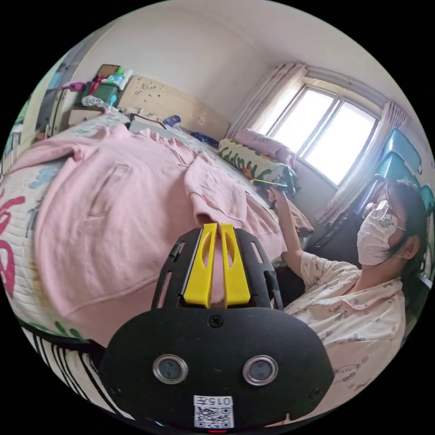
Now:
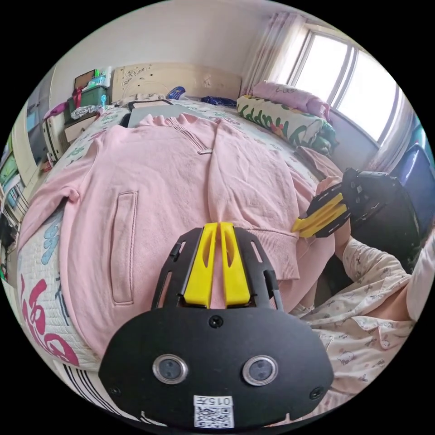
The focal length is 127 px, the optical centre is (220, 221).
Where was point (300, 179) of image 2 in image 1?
[254, 201]
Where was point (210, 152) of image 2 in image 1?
[187, 166]
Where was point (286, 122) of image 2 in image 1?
[255, 165]
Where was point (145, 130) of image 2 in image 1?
[142, 139]
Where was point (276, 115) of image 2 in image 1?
[248, 159]
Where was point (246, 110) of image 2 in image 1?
[225, 151]
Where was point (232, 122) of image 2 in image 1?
[210, 157]
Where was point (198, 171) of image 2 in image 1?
[175, 173]
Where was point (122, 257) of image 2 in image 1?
[109, 192]
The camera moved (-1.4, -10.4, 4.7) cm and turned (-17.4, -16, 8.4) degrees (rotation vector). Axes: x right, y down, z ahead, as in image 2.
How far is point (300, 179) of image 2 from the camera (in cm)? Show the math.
Same point in image 1: (254, 201)
Lens distortion: too large to triangulate
Depth by eye ~ 31.8 cm
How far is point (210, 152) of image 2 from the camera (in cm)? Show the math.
Same point in image 1: (187, 166)
Lens distortion: too large to triangulate
Depth by eye ~ 27.9 cm
